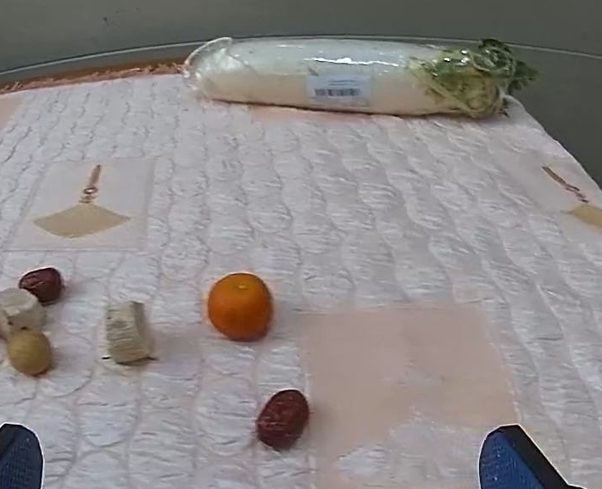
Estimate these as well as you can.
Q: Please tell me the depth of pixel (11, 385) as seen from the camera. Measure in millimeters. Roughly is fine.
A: 236 millimeters
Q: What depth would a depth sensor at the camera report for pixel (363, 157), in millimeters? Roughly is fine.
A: 431 millimeters
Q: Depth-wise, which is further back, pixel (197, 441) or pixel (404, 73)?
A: pixel (404, 73)
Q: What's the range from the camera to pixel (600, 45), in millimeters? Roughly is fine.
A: 789 millimeters
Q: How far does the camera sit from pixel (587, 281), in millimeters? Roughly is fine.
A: 302 millimeters
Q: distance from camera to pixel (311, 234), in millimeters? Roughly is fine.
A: 345 millimeters
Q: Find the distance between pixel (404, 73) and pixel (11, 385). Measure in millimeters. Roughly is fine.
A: 405 millimeters
